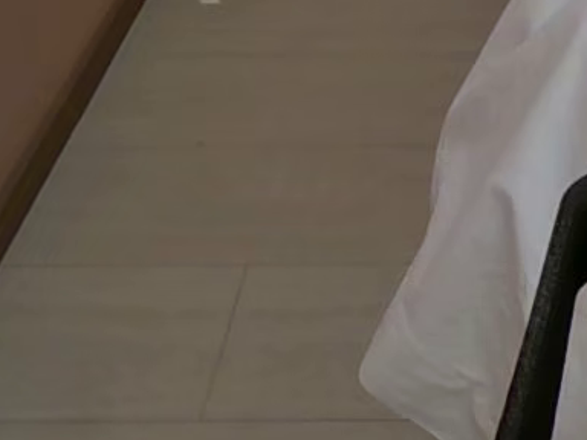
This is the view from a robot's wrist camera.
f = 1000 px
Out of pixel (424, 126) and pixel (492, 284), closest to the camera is pixel (492, 284).
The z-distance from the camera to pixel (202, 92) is 1.30 m.
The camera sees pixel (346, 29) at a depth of 1.36 m.
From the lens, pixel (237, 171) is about 1.18 m away.
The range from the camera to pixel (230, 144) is 1.21 m.
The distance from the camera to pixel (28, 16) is 1.21 m.
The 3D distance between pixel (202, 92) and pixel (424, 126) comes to 0.29 m.
